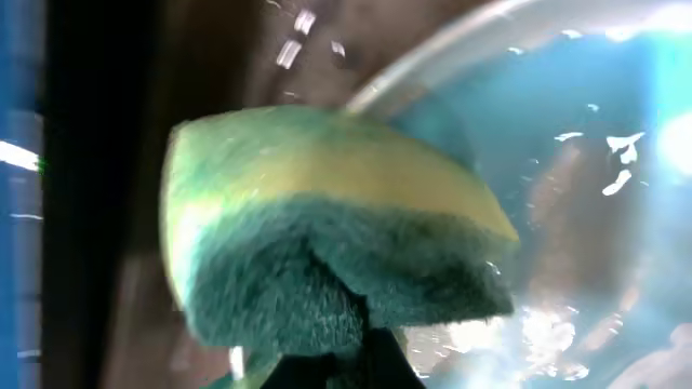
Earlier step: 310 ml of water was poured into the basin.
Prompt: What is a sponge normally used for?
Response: Cleaning and scrubbing

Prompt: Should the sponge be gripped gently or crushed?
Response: Gently

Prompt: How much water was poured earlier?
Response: 310 ml

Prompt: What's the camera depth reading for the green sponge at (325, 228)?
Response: About 2.6 inches.

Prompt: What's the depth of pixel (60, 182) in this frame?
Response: About 3.4 inches.

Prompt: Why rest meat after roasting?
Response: Resting lets the juices redistribute so the meat stays moist when cut.

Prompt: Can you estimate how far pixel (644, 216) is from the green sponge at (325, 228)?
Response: About 3.4 inches.

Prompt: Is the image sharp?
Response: No, it's blurry

